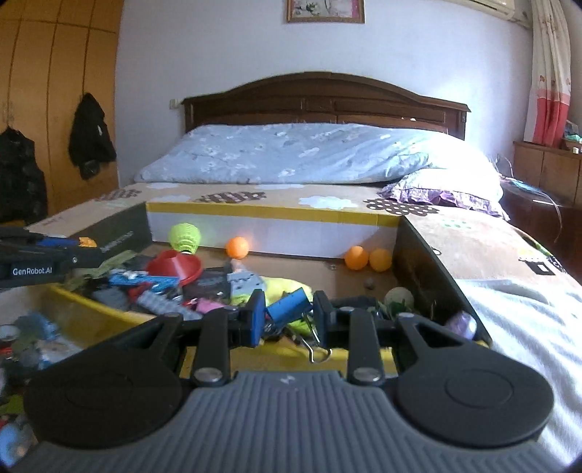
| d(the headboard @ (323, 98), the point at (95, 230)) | 171.2 cm |
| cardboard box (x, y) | (269, 212) |
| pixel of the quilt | (291, 155) |
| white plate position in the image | white plate not visible |
